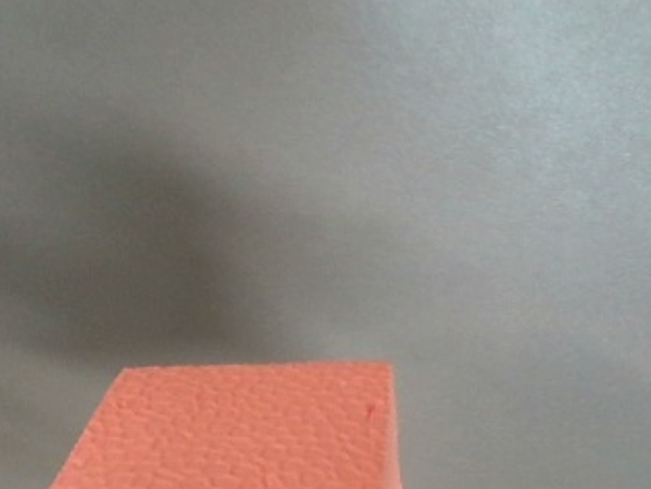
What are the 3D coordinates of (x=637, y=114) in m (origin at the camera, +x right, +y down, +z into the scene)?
(0.102, -0.042, 0.270)

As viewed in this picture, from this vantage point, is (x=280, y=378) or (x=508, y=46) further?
(x=508, y=46)

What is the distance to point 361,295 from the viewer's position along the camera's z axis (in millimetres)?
290

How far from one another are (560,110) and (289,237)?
3.93 inches

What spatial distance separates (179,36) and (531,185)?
0.128m

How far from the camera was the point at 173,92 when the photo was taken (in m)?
0.270

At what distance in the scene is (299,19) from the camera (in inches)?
10.35

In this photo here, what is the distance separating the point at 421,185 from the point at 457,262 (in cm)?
3.1

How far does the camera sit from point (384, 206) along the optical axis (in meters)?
0.280

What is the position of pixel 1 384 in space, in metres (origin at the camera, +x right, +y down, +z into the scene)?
(-0.126, 0.054, 0.303)

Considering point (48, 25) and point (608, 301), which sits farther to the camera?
point (608, 301)

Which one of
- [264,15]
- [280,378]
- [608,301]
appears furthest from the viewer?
[608,301]

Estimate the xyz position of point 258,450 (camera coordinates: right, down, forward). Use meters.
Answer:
(-0.012, 0.037, 0.139)

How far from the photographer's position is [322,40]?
0.265m

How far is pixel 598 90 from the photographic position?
0.268 m

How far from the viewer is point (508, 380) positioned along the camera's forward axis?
298 millimetres

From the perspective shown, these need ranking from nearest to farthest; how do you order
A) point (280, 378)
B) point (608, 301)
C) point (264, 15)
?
point (280, 378) → point (264, 15) → point (608, 301)

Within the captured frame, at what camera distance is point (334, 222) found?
11.12 inches

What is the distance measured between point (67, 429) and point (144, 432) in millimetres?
179

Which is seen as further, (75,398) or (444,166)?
(75,398)

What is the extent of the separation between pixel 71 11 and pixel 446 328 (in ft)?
0.552

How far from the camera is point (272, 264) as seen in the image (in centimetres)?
28.7

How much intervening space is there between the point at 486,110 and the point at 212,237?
0.103 meters
